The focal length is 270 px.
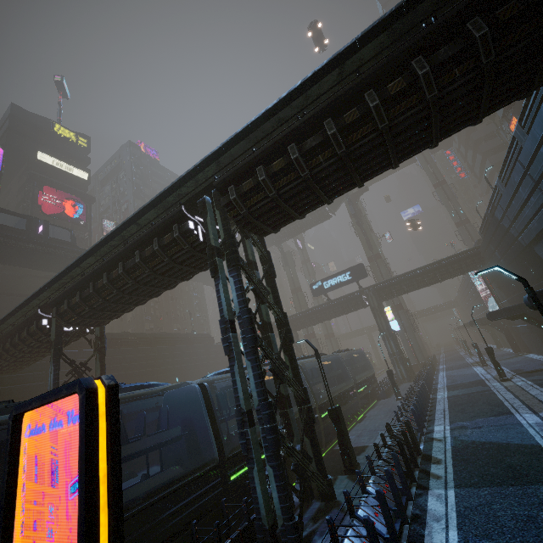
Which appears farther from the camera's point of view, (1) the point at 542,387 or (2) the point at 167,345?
(2) the point at 167,345

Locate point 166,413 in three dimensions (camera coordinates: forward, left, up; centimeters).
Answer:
(881, 340, -461)

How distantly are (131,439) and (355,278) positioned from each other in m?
30.5

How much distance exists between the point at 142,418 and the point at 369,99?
12.5 m

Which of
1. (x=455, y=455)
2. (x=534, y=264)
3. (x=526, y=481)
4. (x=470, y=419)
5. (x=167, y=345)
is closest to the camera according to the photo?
(x=526, y=481)

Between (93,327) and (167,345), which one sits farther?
(167,345)

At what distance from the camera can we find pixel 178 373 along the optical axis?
38031 millimetres

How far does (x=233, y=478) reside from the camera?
9.29 meters

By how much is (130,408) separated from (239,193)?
103 ft

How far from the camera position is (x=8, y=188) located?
46250 millimetres

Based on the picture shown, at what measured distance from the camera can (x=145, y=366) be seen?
34.2 meters

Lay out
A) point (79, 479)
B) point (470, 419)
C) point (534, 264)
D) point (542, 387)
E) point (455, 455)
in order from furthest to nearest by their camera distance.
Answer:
point (534, 264) → point (542, 387) → point (470, 419) → point (455, 455) → point (79, 479)

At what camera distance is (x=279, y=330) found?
37.5 feet

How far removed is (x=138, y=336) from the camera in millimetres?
35688

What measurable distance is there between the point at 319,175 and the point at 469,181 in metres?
84.4

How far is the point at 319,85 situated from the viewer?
835 centimetres

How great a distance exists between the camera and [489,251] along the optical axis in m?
27.0

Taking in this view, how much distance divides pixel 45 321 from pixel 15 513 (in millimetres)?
16637

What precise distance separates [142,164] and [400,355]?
6770 centimetres

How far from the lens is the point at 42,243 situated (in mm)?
30156

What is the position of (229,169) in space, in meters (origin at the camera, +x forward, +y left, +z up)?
(10.33, 1.60, 3.89)

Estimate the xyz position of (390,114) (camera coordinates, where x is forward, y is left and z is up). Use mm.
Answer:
(7887, -3463, 4547)

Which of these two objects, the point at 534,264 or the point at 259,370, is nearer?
the point at 259,370
